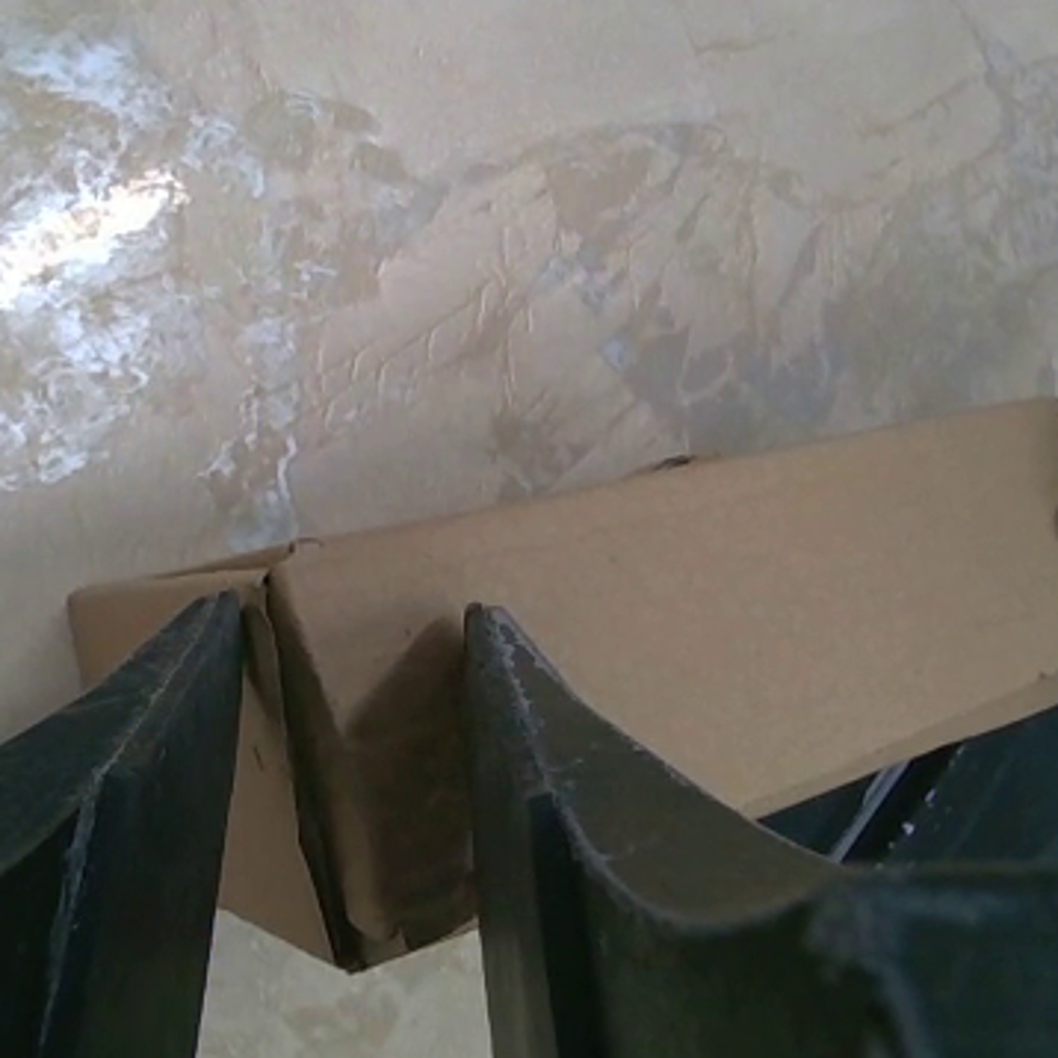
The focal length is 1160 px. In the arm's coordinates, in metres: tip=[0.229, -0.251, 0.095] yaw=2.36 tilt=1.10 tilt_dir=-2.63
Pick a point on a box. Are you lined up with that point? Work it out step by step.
Box: pixel (802, 619)
Going straight down, the gripper lands at: (348, 628)
Gap right in the picture ≈ 0.074 m
Gap up in the picture ≈ 0.002 m
Picture right, in the arm's axes = (cos(yaw), sin(yaw)) = (cos(2.36), sin(2.36)) = (-0.710, 0.704)
Picture up, in the arm's axes = (-sin(yaw), cos(yaw)) = (-0.704, -0.710)
Move = gap right × picture right + gap up × picture up = 0.074 × (-0.710, 0.704) + 0.002 × (-0.704, -0.710) = (-0.054, 0.051) m
Target = tip + move = (0.229, -0.251) + (-0.054, 0.051) = (0.175, -0.200) m
Length of the move = √((-0.054)² + 0.051²) = 0.074 m
Lined up (within 0.02 m)? 0.074 ≥ 0.02, so no
